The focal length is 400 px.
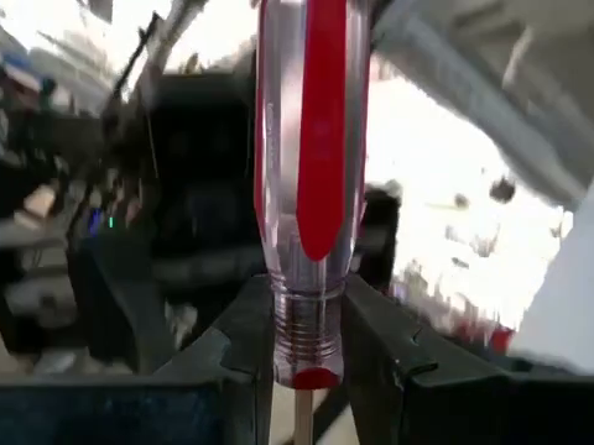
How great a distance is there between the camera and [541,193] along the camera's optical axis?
3.51m

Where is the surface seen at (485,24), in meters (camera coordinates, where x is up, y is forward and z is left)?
(1.284, 2.652, -1.214)

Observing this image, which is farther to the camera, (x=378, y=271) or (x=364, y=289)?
(x=378, y=271)

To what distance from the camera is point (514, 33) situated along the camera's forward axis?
2631 millimetres

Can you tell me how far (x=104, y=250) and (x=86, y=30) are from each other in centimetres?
520.3

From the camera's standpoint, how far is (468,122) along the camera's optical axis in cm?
310.4

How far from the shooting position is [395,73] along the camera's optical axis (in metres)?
2.87

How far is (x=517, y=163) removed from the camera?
326.8 centimetres

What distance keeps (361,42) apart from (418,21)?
113.80 inches

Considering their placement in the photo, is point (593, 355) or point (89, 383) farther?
point (593, 355)

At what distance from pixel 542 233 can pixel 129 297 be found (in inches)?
158.06

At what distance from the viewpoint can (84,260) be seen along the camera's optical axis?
14.6 centimetres

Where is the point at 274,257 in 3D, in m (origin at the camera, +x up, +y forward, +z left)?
(-0.007, 0.084, 0.005)

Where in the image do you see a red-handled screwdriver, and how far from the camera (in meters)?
[301,186], 0.079 meters

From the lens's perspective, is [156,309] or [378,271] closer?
[156,309]

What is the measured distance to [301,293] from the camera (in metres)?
0.09

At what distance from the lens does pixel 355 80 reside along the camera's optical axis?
0.08m

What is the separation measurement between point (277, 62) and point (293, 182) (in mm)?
23
